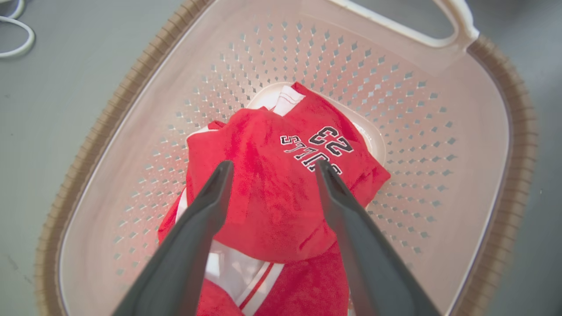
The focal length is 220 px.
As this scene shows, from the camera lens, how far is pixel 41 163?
30.2cm

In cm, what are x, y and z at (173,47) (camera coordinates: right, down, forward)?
(-7.8, -7.6, 15.4)

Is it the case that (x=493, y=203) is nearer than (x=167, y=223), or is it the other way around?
(x=493, y=203)

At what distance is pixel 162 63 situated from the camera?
0.15 metres

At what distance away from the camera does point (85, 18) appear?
1.084 ft

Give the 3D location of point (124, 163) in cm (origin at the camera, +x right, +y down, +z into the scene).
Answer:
(-12.3, 1.0, 16.6)

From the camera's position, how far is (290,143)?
0.19 meters

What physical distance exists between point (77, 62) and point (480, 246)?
1.680 feet

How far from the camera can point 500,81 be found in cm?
12.1

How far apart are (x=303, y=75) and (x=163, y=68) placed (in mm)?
145

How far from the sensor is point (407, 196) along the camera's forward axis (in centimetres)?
18.1

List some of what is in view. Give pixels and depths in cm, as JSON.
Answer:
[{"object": "jersey", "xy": [272, 192], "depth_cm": 16.3}]

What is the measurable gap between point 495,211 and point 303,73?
20.0 cm

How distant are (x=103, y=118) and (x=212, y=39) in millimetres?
101

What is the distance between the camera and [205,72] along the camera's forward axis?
19.3 centimetres

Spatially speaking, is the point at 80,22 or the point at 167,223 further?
the point at 80,22

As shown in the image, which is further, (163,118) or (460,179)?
(163,118)

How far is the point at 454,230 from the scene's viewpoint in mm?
124
